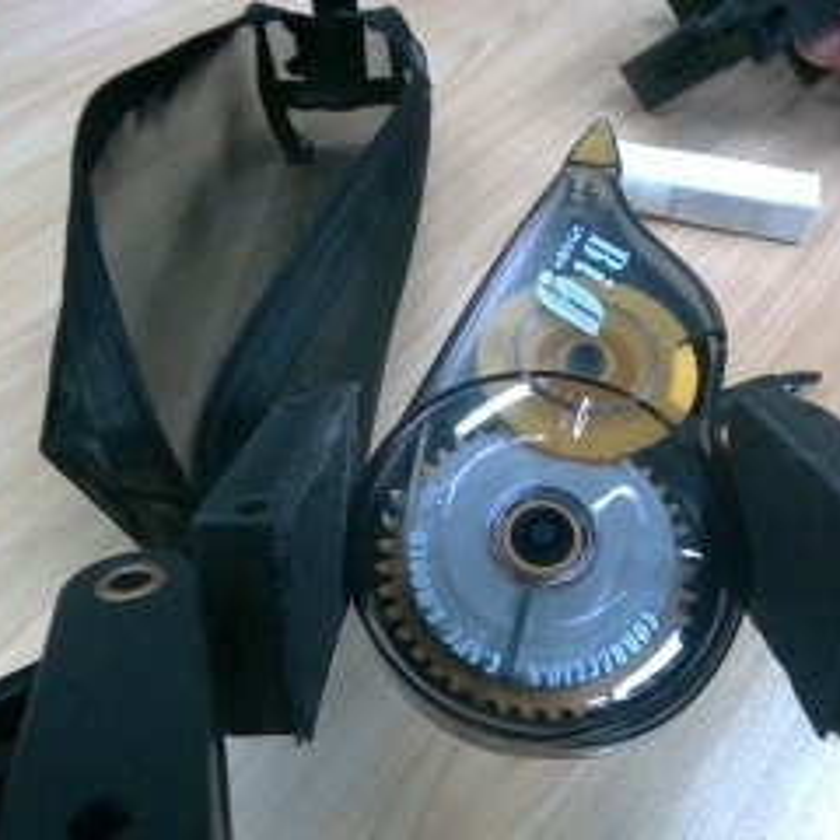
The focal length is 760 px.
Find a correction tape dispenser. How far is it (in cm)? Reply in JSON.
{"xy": [547, 509], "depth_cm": 9.2}
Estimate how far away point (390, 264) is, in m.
0.189
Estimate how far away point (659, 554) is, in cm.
9.1
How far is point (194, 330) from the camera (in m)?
0.262
